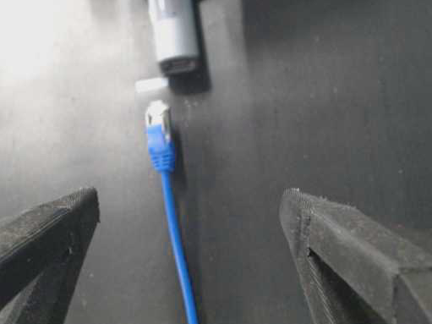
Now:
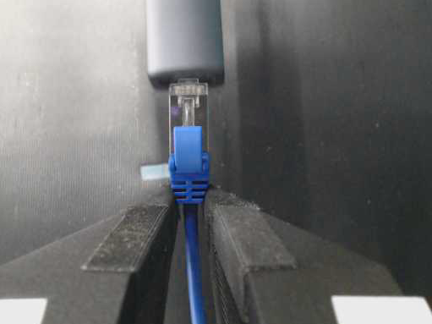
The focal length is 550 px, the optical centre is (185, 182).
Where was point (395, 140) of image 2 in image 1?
[331, 40]
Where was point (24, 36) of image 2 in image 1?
out of view
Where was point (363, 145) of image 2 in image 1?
[306, 45]
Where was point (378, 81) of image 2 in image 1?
out of view
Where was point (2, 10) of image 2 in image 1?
out of view
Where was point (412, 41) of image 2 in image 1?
out of view
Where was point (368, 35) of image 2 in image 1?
out of view
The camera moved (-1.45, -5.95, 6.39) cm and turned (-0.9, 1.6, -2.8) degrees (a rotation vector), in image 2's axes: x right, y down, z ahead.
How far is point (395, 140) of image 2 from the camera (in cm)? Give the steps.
Match in image 1: (331, 40)
Lens distortion: small
Without the rotation = (331, 40) rotated by (0.9, -1.6, 2.8) degrees = (322, 39)
Shift in y = 39 - 140 = -101 px
Pixels from centre = 39 - 182 = -143 px
Depth = (focal length × move down - pixels from centre × move ahead) / shift = (550 × (-5.95) - (-143) × 6.39) / (-101) = (-3272.5 - (-913.77)) / (-101) = -2358.73 / (-101) = 23.4 cm
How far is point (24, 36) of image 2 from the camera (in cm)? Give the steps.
Match in image 1: out of view, so can't triangulate
Depth by eye ≈ 25.9 cm
